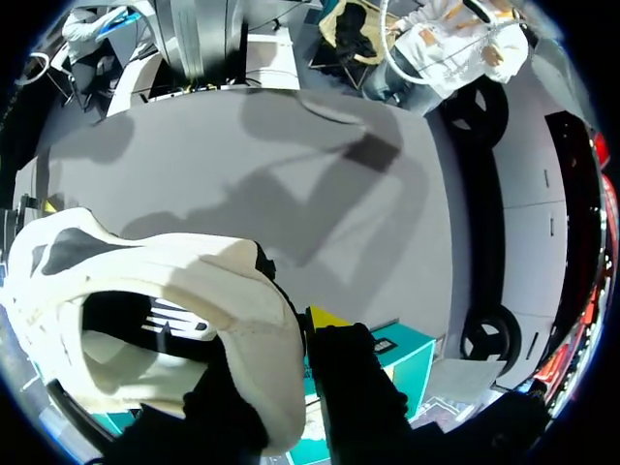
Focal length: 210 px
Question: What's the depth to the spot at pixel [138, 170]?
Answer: 32.0 cm

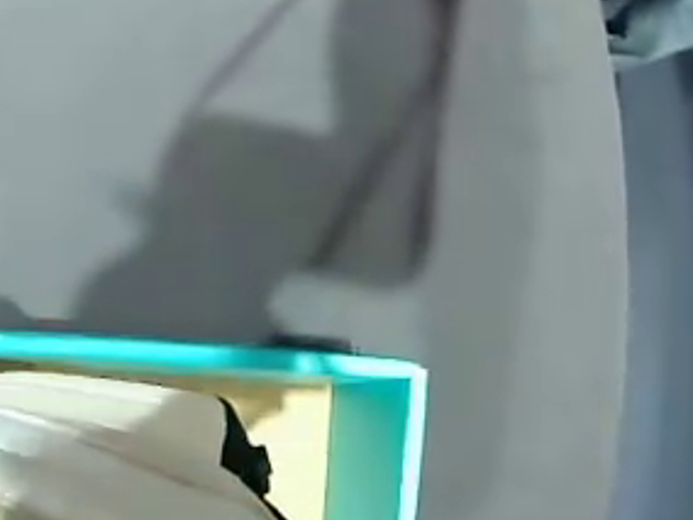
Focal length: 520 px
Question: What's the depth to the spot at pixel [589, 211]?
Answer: 44.7 cm

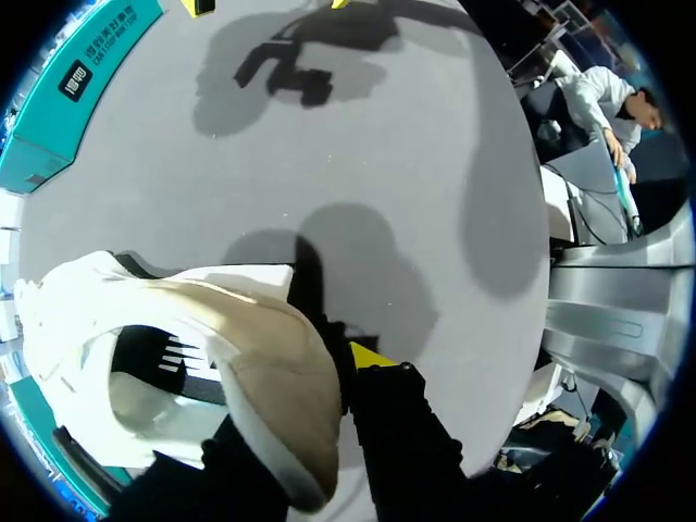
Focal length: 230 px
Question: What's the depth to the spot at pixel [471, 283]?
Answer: 17.2 cm

